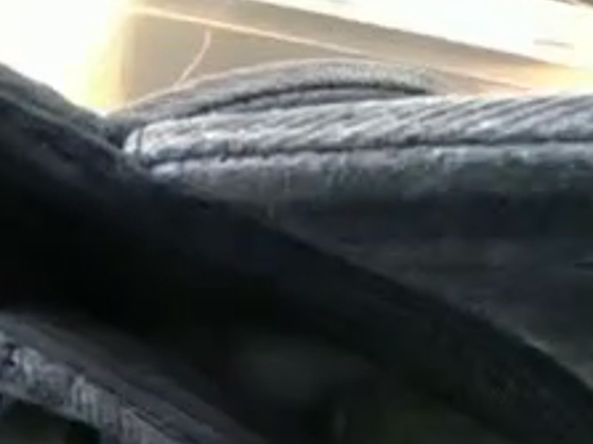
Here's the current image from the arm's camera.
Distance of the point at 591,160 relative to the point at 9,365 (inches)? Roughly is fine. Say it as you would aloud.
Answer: two inches
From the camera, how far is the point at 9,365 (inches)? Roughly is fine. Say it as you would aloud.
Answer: three inches
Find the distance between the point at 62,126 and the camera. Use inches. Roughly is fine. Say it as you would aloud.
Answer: three inches
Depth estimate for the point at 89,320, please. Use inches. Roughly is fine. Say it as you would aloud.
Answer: four inches
